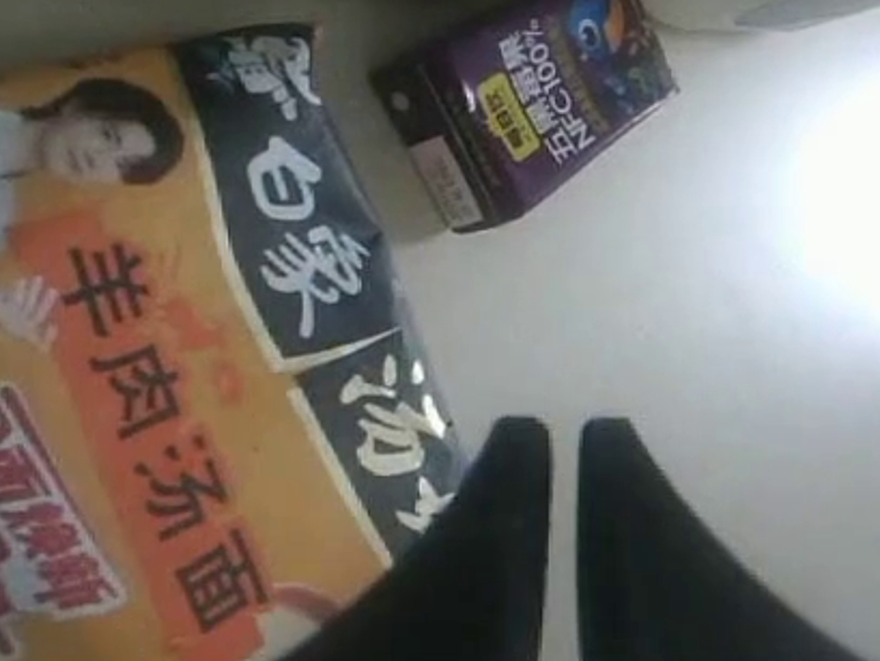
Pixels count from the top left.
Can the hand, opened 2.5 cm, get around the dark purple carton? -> No.
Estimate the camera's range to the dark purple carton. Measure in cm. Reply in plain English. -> The range from the camera to the dark purple carton is 28.6 cm.
